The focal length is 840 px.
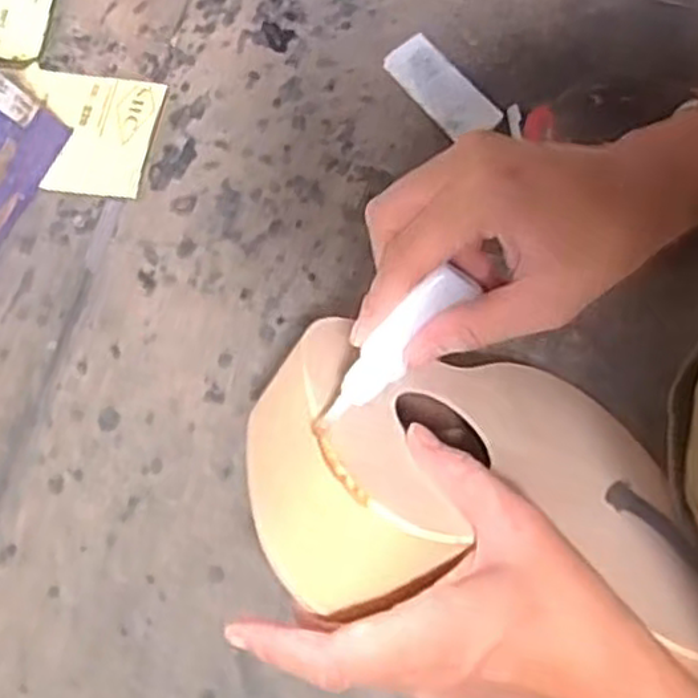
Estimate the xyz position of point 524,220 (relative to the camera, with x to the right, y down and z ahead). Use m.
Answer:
(0.070, -0.051, 0.322)

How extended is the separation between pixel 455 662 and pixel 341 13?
49.3 cm

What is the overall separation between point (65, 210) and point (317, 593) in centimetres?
40.1

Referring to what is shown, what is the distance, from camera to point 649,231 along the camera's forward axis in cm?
34.2

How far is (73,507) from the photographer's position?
64.5cm

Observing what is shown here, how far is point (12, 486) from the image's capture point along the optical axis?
25.72 inches

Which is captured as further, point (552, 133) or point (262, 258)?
point (262, 258)

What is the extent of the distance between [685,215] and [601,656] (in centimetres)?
18.5

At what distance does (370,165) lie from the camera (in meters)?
0.648

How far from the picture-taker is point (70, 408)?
0.653 m

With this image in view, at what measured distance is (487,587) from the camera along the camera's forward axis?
0.371 meters

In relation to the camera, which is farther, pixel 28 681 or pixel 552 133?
pixel 28 681

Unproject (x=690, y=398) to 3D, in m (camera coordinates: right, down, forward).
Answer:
(0.203, 0.026, 0.498)

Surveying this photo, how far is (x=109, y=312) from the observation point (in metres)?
0.658

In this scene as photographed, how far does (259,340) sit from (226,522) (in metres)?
0.126

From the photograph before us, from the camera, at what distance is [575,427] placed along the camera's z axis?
0.542m

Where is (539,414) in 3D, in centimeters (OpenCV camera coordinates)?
(11.9, 3.6, 52.9)

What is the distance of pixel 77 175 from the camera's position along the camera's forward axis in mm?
661

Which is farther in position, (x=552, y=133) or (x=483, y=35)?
(x=483, y=35)

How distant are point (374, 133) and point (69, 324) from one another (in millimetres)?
275

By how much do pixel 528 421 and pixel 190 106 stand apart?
0.365 m
